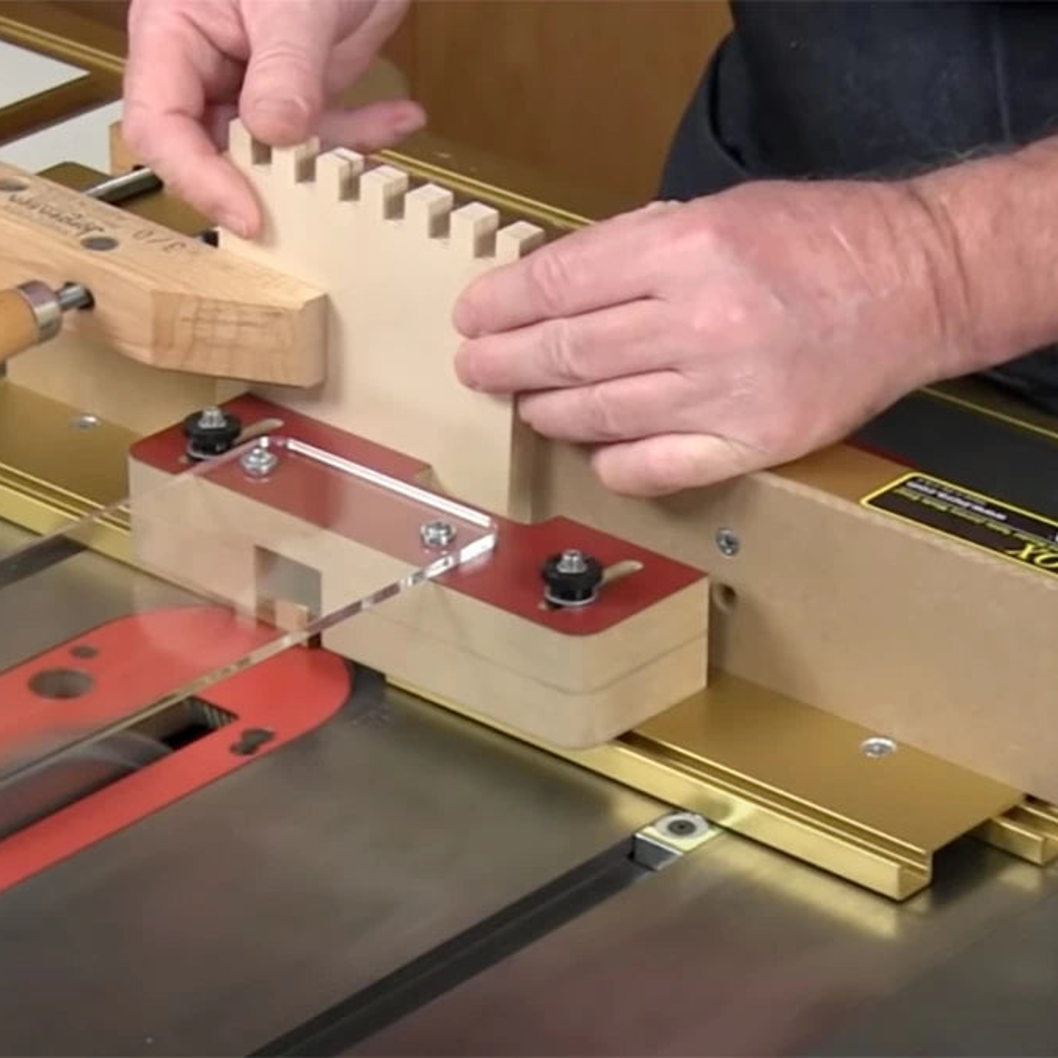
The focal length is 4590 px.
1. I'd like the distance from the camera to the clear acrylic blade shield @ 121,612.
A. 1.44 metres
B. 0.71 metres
A
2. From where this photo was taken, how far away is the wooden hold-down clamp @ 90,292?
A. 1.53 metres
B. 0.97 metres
A
